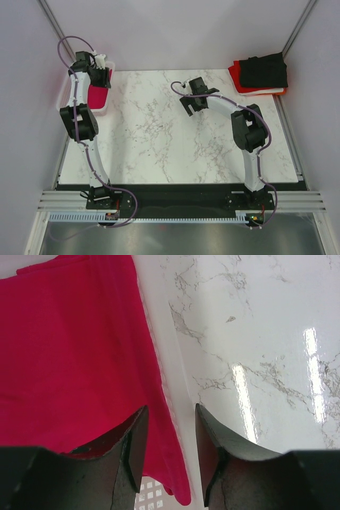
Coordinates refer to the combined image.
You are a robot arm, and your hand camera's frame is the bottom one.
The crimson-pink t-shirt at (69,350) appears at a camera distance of 22.0 cm.
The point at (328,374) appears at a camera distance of 27.1 cm.
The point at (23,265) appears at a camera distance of 21.2 cm.
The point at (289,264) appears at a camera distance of 23.9 cm.
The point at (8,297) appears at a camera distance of 20.6 cm.
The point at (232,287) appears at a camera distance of 23.9 cm.
